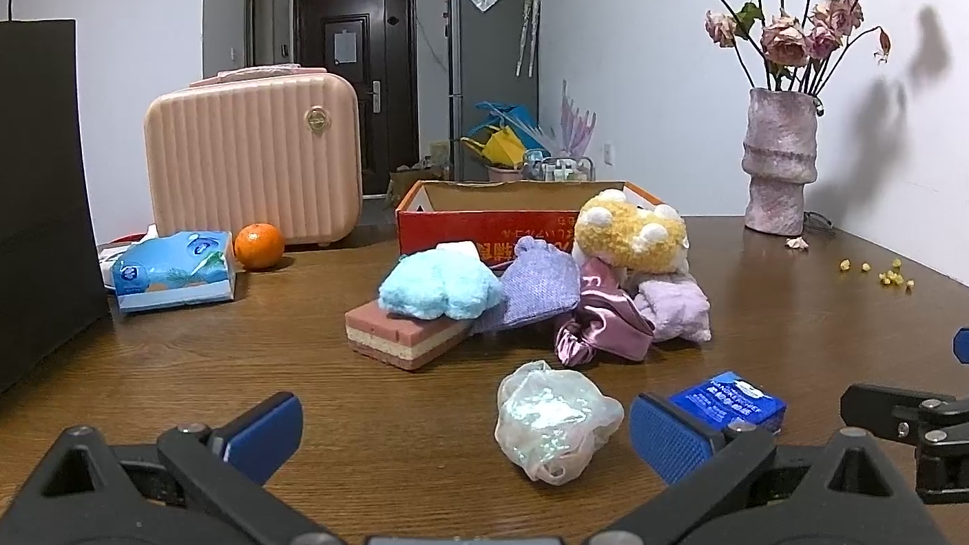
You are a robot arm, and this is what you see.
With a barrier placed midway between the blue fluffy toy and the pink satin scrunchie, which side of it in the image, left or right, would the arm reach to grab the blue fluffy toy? left
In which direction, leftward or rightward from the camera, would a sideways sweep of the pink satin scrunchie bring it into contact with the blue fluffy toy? leftward
